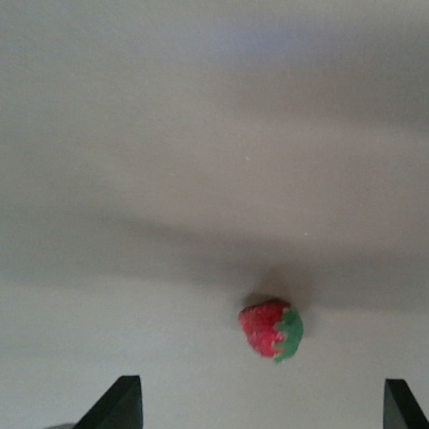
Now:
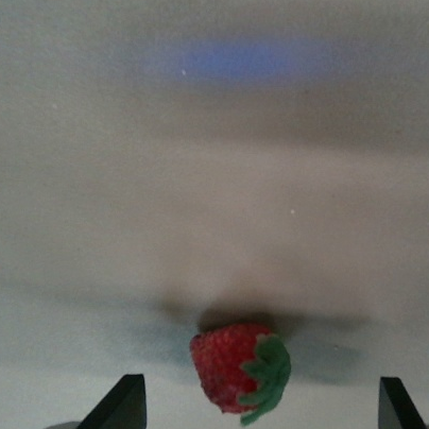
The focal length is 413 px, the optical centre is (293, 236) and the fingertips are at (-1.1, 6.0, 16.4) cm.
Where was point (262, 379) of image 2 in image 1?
[287, 334]
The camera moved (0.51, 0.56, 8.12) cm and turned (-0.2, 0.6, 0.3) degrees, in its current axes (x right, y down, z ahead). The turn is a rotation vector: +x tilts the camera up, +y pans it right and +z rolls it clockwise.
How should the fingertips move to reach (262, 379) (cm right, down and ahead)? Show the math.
Match in image 1: (287, 334)
Lens distortion: small
Corrected for the turn = (287, 334) rotated by (0.2, -0.6, -0.3) degrees = (283, 333)
Shift in y = 333 - 379 = -46 px
Pixels from centre = 333 - 236 = 97 px
Depth = (focal length × move down - pixels from centre × move ahead) / shift = (413 × 0.56 - 97 × 8.12) / (-46) = (231.28 - 787.64) / (-46) = -556.36 / (-46) = 12.1 cm
Right of the camera = (x - centre x) × depth / focal length = (262 - 293) × 12.1 / 413 = -0.9 cm
Down from the camera = (y - centre y) × depth / focal length = (379 - 236) × 12.1 / 413 = 4.2 cm
From the fingertips = (right, down, depth) - fingertips = (-0.9, 4.2, 12.1) - (-1.1, 6.0, 16.4) = (0.2, -1.8, -4.3) cm
If I closed now, would that point be between the fingertips? no
